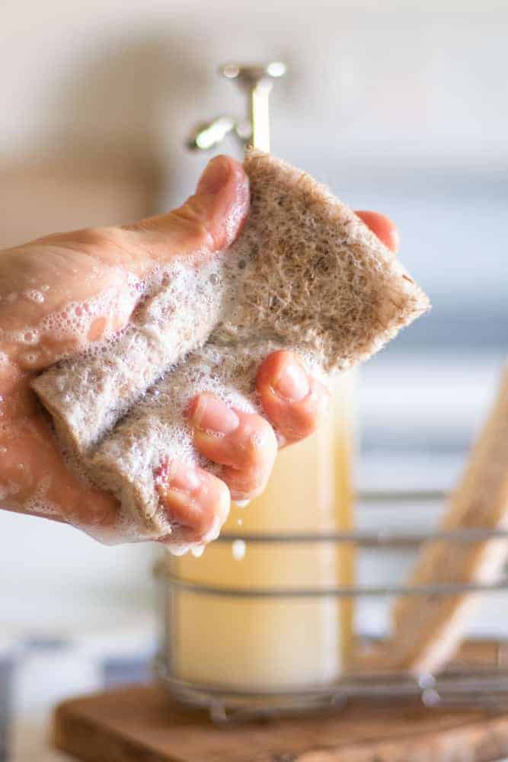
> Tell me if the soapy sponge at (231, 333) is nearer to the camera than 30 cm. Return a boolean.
False
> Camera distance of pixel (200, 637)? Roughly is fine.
59 cm
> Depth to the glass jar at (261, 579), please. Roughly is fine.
58 cm
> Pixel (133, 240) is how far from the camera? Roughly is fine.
41 cm
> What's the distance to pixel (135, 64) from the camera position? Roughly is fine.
56 cm
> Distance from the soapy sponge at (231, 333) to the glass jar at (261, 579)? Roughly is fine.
19 cm
